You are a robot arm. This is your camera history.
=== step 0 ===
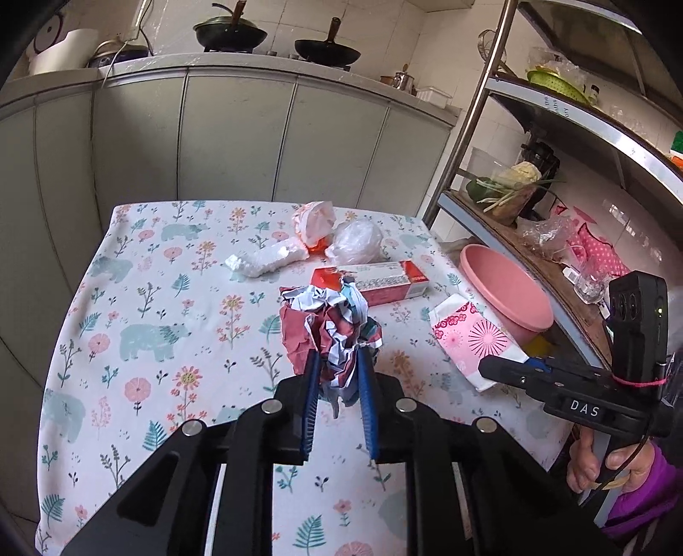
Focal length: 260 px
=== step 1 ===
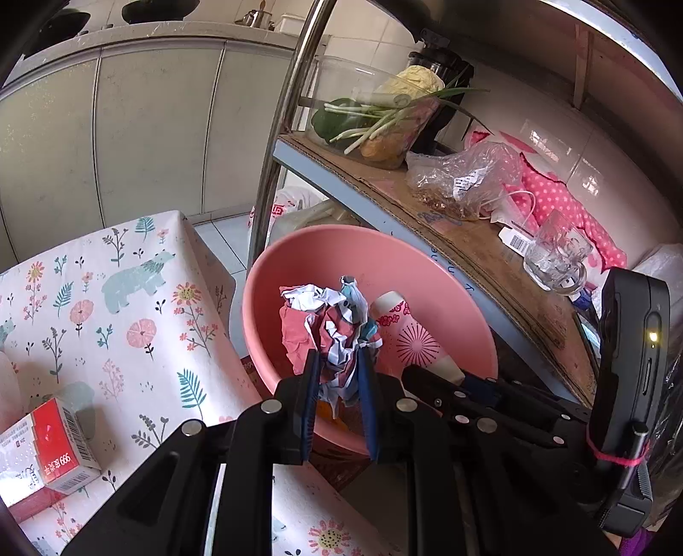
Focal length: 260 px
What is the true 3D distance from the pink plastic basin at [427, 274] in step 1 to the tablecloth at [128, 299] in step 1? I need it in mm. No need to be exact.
~285 mm

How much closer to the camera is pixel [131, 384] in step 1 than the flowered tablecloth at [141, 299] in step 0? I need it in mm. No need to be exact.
85 mm

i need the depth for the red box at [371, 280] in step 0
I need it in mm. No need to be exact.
~270 mm

